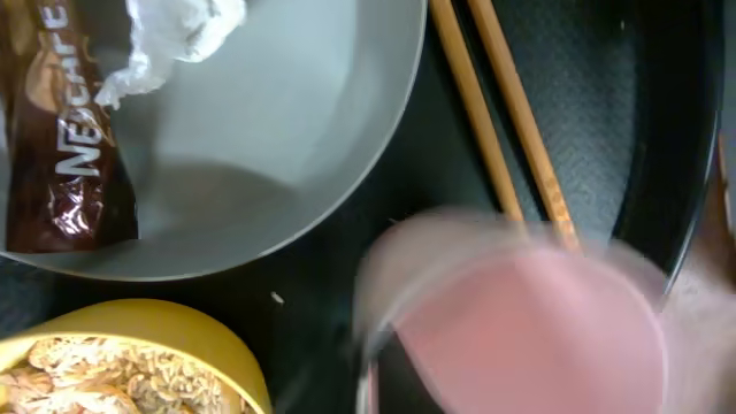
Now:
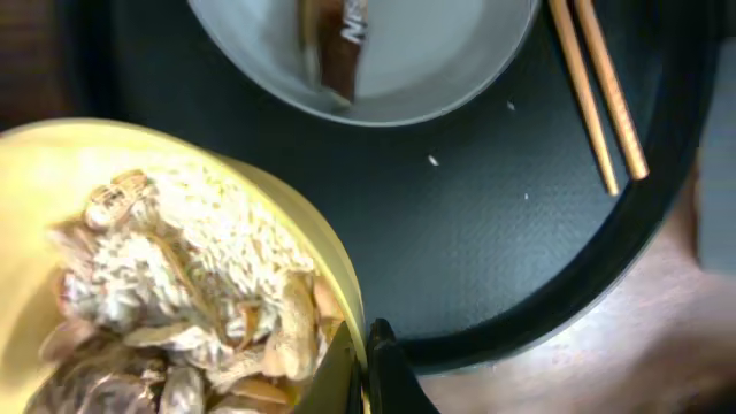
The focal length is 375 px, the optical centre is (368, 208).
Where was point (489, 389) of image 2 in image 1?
out of view
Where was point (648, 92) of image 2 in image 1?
[621, 100]
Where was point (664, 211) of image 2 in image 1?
[667, 267]
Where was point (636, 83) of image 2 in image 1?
[600, 92]
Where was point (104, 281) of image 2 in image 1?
out of view
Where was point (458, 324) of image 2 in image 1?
out of view
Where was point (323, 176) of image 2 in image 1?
hidden
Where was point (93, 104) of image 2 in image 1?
out of view
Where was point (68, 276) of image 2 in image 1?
out of view
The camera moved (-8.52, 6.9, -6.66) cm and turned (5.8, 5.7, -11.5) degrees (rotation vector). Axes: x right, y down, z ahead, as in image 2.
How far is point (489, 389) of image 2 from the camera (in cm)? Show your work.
Same point in image 1: out of view, so can't triangulate
Depth by eye ≈ 26.3 cm
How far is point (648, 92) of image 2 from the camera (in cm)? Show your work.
Same point in image 1: (621, 100)
Lens distortion: small
With the camera's turn undone = (621, 100) rotated by (-5.8, -5.7, 11.5) degrees = (578, 190)
Shift in y = 190 - 92 = 98 px
Pixels from centre = 190 - 208 = -18 px
Depth = (focal length × move down - pixels from centre × move ahead) / shift = (375 × 6.9 - (-18) × (-6.66)) / 98 = (2587.5 - 119.88) / 98 = 2467.62 / 98 = 25.2 cm
